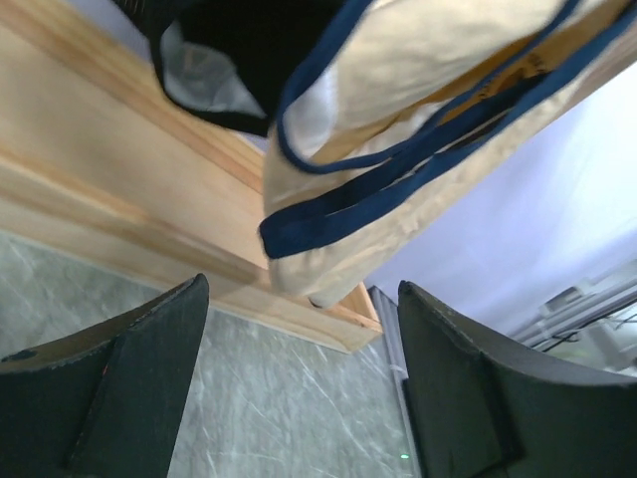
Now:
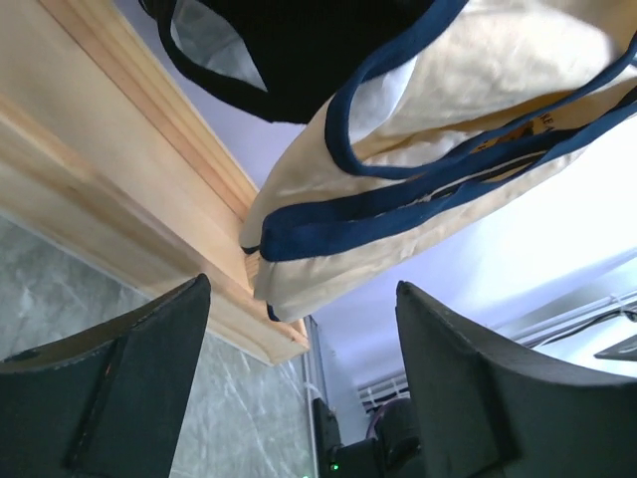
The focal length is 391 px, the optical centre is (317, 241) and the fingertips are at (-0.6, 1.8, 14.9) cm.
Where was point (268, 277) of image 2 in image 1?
[275, 273]
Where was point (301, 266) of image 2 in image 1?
[300, 259]
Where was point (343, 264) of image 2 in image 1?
[340, 251]
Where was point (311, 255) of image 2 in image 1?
[306, 249]
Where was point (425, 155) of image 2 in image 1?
[399, 135]
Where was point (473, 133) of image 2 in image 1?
[445, 102]
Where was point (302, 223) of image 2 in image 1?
[286, 223]
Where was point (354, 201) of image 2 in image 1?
[338, 193]
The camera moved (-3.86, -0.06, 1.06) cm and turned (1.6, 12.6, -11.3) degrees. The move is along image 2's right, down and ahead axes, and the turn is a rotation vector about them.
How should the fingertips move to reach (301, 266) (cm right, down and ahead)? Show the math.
Same point in image 1: (300, 259)
Lens distortion: small
Corrected for the turn = (300, 259) rotated by (-1.6, -12.6, 11.3) degrees = (208, 258)
Parallax in x = 208 − 301 = -93 px
Pixels from centre = 208 − 317 = -109 px
Depth = (focal length × move right − pixels from centre × move ahead) ÷ parallax = (391 × (-3.86) − (-109) × 1.06) ÷ (-93) = (-1509.26 − (-115.54)) ÷ (-93) = -1393.72 ÷ (-93) = 15.0 cm
Right of the camera = (x − centre x) × depth ÷ focal length = (301 − 317) × 15.0 ÷ 391 = -0.6 cm
Down from the camera = (y − centre y) × depth ÷ focal length = (266 − 241) × 15.0 ÷ 391 = 1.0 cm
From the fingertips = (right, down, depth) − fingertips = (-0.6, 1.0, 15.0) − (-0.6, 1.8, 14.9) = (0.0, -0.8, 0.1) cm
If I closed now, would that point be between the fingertips? maybe
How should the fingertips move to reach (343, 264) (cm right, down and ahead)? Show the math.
Same point in image 1: (340, 251)
Lens distortion: small
Corrected for the turn = (340, 251) rotated by (-1.6, -12.6, 11.3) degrees = (250, 258)
Parallax in x = 250 − 343 = -93 px
Pixels from centre = 250 − 317 = -67 px
Depth = (focal length × move right − pixels from centre × move ahead) ÷ parallax = (391 × (-3.86) − (-67) × 1.06) ÷ (-93) = (-1509.26 − (-71.02)) ÷ (-93) = -1438.24 ÷ (-93) = 15.5 cm
Right of the camera = (x − centre x) × depth ÷ focal length = (343 − 317) × 15.5 ÷ 391 = 1.0 cm
Down from the camera = (y − centre y) × depth ÷ focal length = (264 − 241) × 15.5 ÷ 391 = 0.9 cm
From the fingertips = (right, down, depth) − fingertips = (1.0, 0.9, 15.5) − (-0.6, 1.8, 14.9) = (1.6, -0.9, 0.6) cm
If I closed now, would that point be between the fingertips? maybe
